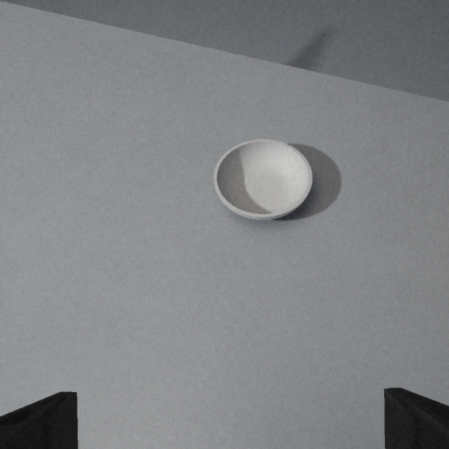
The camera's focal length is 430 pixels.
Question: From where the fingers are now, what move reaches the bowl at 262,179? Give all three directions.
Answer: right: 3.2 centimetres / up: 9.4 centimetres / forward: 28.1 centimetres

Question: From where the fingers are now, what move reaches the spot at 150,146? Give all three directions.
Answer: left: 8.0 centimetres / up: 13.1 centimetres / forward: 31.7 centimetres

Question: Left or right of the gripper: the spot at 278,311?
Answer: right

